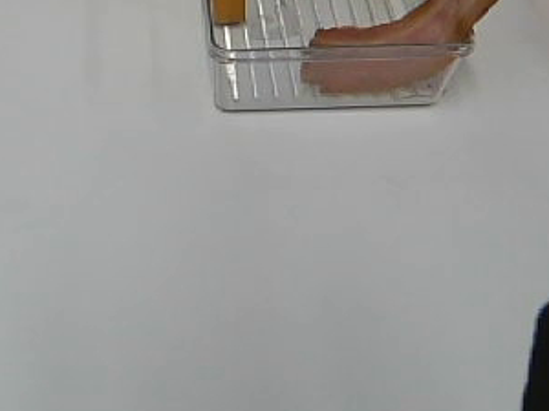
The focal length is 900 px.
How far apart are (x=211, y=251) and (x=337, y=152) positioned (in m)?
0.091

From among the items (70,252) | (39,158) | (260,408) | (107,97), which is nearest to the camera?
(260,408)

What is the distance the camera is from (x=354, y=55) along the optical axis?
45.9 centimetres

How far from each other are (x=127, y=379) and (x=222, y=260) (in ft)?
0.241

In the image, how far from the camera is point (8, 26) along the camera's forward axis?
0.501m

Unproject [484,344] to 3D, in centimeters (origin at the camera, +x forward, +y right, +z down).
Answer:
(41.7, 9.0, 6.0)

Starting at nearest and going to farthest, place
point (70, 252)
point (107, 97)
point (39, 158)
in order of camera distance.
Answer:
point (70, 252), point (39, 158), point (107, 97)

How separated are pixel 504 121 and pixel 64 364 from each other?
26.4 centimetres

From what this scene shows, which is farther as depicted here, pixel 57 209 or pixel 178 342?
pixel 57 209

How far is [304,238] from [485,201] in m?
0.095

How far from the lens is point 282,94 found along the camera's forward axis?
0.482 meters

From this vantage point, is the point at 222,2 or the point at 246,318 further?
the point at 222,2

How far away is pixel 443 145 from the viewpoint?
1.588ft

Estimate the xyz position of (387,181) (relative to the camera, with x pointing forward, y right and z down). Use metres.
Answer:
(0.465, 0.056, -0.012)

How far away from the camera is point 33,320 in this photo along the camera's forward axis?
395mm

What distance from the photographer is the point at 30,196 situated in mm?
434

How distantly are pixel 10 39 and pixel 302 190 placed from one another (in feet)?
0.622

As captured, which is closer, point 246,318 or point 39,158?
point 246,318

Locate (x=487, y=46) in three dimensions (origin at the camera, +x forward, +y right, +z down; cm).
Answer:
(53.2, 12.1, -9.2)

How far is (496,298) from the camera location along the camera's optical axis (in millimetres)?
431

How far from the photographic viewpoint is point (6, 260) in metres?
0.411

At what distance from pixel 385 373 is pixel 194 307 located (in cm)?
8.6

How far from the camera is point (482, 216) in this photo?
459 millimetres
